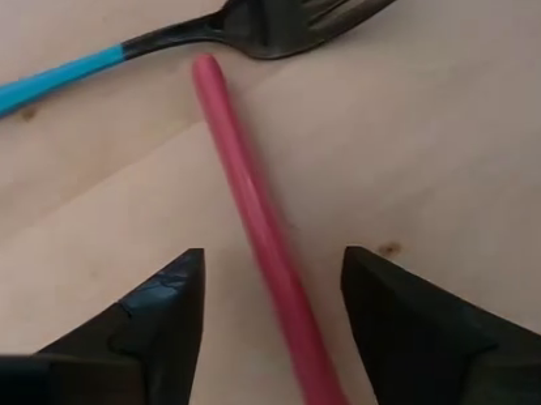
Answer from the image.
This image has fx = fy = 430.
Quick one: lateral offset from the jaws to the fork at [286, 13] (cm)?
right by 0.6 centimetres

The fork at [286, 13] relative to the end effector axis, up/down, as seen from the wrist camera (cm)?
up by 6.3 centimetres

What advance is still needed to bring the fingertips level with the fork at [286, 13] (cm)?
about 3.3 centimetres

